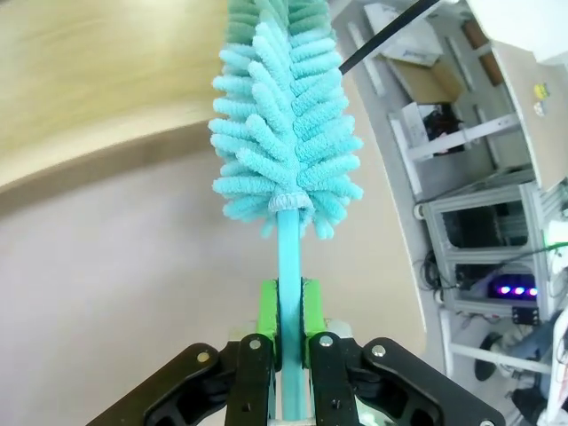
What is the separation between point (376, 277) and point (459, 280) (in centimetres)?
132.7

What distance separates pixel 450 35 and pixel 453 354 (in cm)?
229.2

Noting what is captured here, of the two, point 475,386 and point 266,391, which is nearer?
point 266,391

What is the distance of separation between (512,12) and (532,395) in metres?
2.172

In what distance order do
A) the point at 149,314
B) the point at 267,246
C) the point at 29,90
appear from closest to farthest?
the point at 29,90, the point at 149,314, the point at 267,246

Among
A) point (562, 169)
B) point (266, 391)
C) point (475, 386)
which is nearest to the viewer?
point (266, 391)

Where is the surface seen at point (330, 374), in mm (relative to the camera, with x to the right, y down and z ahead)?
(14, 47, 89)

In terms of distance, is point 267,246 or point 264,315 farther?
point 267,246

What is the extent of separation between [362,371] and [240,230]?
323 millimetres

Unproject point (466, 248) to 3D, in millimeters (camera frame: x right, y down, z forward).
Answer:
(917, 157, 1444)

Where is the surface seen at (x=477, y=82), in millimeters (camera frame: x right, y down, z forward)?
(1513, -1059, 2050)

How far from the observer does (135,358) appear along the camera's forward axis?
342 mm

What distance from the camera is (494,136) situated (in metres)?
2.044

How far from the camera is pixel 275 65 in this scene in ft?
0.448

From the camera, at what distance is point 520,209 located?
159.4 cm

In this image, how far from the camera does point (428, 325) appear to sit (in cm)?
166.6

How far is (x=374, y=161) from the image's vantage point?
49.0 cm

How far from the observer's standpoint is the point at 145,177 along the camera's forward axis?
366 millimetres

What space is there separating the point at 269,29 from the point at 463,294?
179.0 cm

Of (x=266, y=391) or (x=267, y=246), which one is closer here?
(x=266, y=391)

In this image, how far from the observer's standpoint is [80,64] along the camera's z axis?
200 mm

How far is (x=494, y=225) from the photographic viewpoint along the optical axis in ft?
5.321

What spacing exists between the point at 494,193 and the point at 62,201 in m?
1.441
